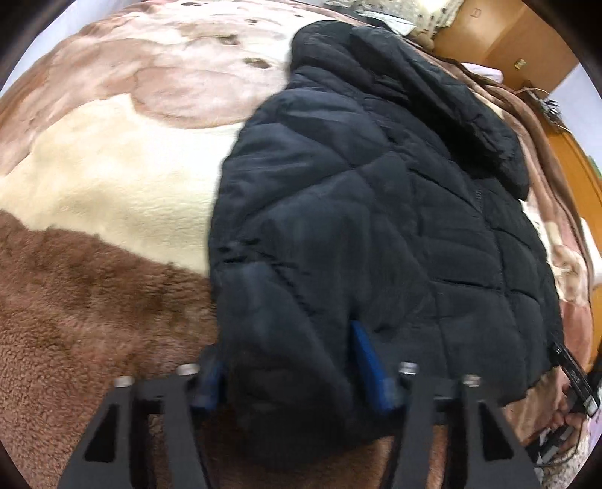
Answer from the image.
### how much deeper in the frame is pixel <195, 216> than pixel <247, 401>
0.049 m

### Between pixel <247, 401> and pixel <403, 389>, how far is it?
0.062 m

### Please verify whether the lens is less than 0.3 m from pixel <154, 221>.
Yes

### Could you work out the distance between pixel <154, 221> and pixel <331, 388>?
0.134 m

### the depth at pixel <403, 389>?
0.064 m

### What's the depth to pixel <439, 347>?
0.118 m

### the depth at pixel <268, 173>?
0.118 m

